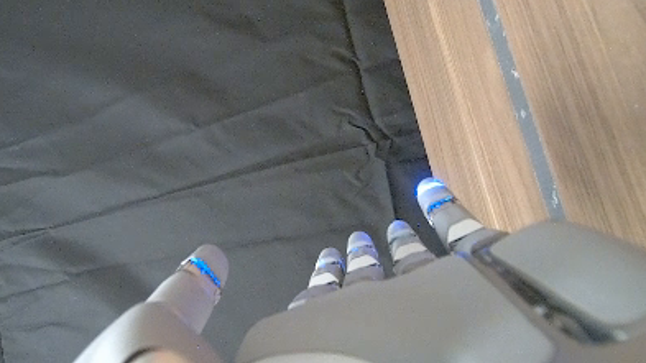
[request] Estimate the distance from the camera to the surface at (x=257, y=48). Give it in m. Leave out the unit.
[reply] 0.589
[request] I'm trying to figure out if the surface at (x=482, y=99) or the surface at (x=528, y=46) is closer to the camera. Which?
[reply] surface at (x=528, y=46)
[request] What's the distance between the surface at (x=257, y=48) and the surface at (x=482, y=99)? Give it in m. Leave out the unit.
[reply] 0.397
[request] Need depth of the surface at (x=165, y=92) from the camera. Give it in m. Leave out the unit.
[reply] 0.602
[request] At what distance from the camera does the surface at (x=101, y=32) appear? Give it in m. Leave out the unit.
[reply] 0.625
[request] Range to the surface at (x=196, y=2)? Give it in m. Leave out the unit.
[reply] 0.606
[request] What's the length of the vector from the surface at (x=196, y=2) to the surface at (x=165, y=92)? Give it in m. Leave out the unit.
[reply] 0.150
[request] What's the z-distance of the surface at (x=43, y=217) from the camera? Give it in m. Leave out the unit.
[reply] 0.615
